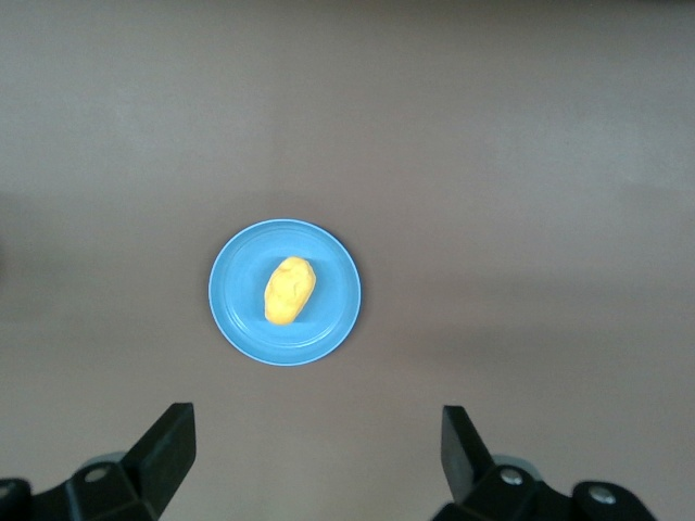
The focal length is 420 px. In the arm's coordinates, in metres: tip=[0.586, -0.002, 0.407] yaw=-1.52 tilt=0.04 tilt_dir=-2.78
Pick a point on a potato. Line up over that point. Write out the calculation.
Potato: at (293, 281)
Going straight down, the gripper lands at: (335, 261)
Offset right in the picture ≈ -0.051 m
Offset up in the picture ≈ -0.015 m
Picture right, in the arm's axes = (cos(yaw), sin(yaw)) = (cos(-1.52), sin(-1.52)) = (0.051, -0.999)
Picture up, in the arm's axes = (-sin(yaw), cos(yaw)) = (0.999, 0.051)
Move = offset right × picture right + offset up × picture up = -0.051 × (0.051, -0.999) + (-0.015) × (0.999, 0.051) = (-0.018, 0.050) m
Goal = tip + move = (0.586, -0.002) + (-0.018, 0.050) = (0.568, 0.048) m
Distance to move = √((-0.018)² + 0.050²) = 0.053 m
Lined up before the move (within 0.02 m)? 0.053 ≥ 0.02, so no
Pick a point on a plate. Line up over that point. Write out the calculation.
Plate: at (247, 261)
Going straight down, the gripper lands at: (335, 261)
Offset right in the picture ≈ -0.118 m
Offset up in the picture ≈ 0.003 m
Picture right, in the arm's axes = (cos(yaw), sin(yaw)) = (cos(-1.52), sin(-1.52)) = (0.051, -0.999)
Picture up, in the arm's axes = (-sin(yaw), cos(yaw)) = (0.999, 0.051)
Move = offset right × picture right + offset up × picture up = -0.118 × (0.051, -0.999) + 0.003 × (0.999, 0.051) = (-0.003, 0.118) m
Goal = tip + move = (0.586, -0.002) + (-0.003, 0.118) = (0.583, 0.116) m
Distance to move = √((-0.003)² + 0.118²) = 0.118 m
Lined up before the move (within 0.02 m)? 0.118 ≥ 0.02, so no
